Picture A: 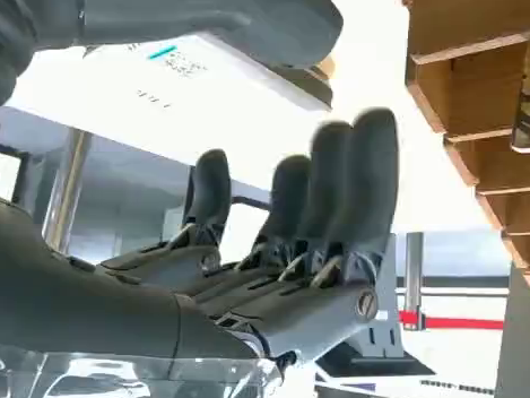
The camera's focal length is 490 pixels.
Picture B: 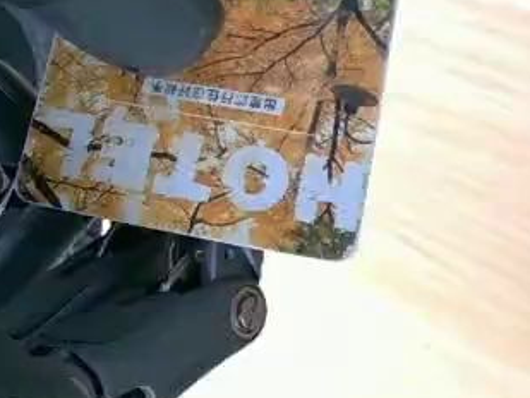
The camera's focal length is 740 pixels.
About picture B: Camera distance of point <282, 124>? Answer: The estimated depth of point <282, 124> from the camera is 118 millimeters.
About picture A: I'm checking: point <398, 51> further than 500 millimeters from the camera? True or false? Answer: false
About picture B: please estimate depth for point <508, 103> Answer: The camera sees point <508, 103> at a depth of 272 millimeters.
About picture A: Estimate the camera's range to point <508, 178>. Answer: The depth of point <508, 178> is 136 millimeters.
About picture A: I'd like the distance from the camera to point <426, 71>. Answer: The distance between the lens and point <426, 71> is 118 millimeters.
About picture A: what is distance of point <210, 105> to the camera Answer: Along the camera's viewing axis, point <210, 105> is 312 millimeters out.
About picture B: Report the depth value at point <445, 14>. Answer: Along the camera's viewing axis, point <445, 14> is 267 millimeters out.
